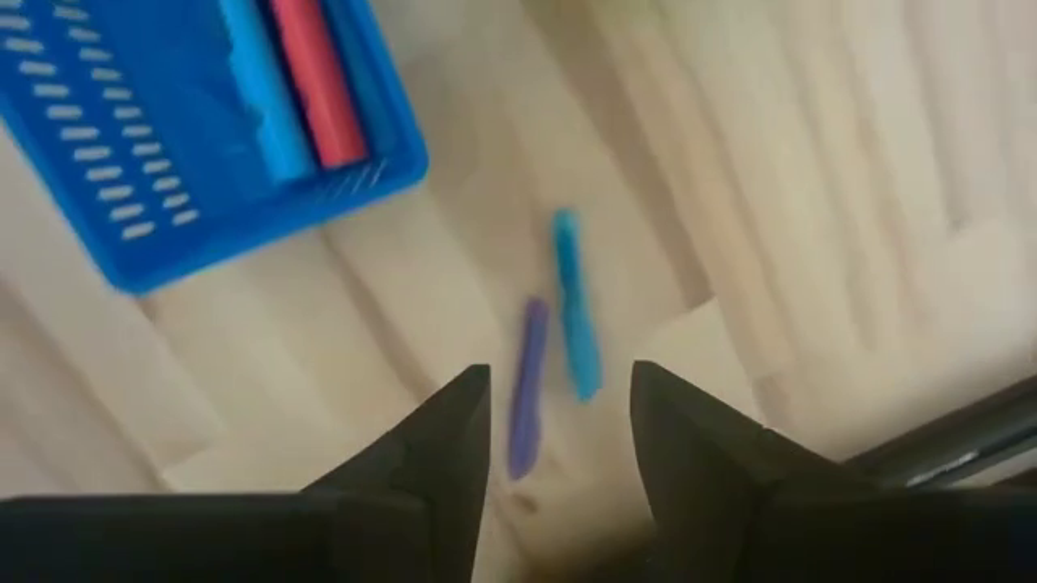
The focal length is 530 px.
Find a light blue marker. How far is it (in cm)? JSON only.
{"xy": [571, 308], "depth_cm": 24.0}
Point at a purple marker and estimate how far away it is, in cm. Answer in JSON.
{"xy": [527, 389], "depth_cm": 25.1}
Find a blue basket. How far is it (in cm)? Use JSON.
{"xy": [146, 193], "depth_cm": 19.4}
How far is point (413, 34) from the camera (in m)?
0.21
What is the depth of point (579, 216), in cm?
23.3
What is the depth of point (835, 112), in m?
0.22
